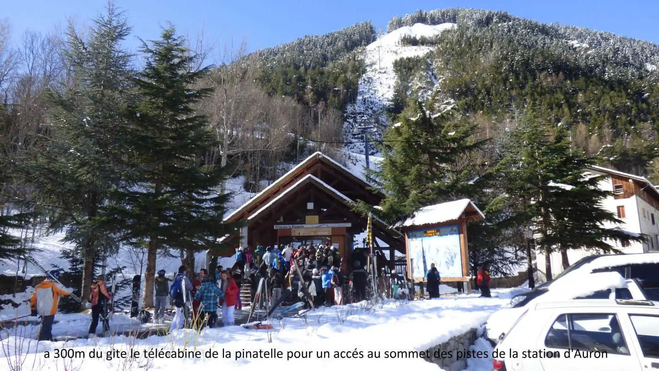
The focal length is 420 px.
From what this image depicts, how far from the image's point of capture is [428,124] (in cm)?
1892

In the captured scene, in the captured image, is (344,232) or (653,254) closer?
(653,254)

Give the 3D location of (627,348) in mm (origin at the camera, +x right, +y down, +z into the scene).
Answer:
(2957, 1618, 4152)

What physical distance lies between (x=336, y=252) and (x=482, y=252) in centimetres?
1057

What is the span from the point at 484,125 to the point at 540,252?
1454 inches

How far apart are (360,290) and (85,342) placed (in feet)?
25.0

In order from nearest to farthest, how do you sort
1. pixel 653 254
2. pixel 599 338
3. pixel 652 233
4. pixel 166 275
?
1. pixel 599 338
2. pixel 653 254
3. pixel 166 275
4. pixel 652 233

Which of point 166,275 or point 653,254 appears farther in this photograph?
point 166,275

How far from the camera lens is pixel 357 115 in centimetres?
7600

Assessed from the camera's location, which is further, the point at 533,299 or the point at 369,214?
the point at 369,214

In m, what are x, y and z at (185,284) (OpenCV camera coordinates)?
(-3.36, 2.32, 9.77)

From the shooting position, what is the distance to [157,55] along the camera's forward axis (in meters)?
15.8

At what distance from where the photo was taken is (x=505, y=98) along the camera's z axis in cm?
7400

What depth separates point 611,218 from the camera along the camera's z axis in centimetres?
1897

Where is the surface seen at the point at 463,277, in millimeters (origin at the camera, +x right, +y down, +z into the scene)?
(4019, 2751, 12570)

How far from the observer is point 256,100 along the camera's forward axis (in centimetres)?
3747

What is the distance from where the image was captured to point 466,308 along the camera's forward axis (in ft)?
34.6

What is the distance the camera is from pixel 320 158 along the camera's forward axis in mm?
20172

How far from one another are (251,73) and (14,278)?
2292cm

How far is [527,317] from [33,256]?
96.9 ft

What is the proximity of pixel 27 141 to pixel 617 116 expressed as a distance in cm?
7789

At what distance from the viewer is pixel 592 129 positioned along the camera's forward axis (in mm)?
62750

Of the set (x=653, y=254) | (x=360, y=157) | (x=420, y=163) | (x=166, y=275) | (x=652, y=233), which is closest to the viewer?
(x=653, y=254)
